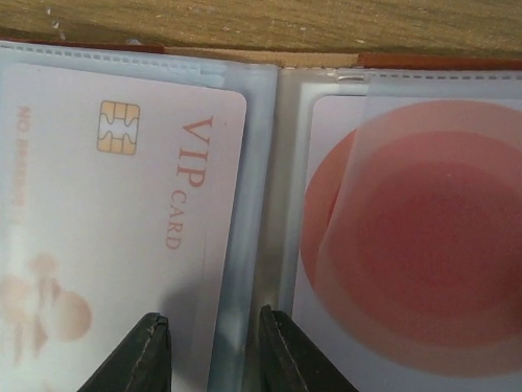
1. My fingers vs the whitish VIP card at (x=118, y=166): how far apart, left to right?
left: 2.2 centimetres
2. How far forward until the jaws are level with the whitish VIP card at (x=118, y=166)?
1.3 centimetres
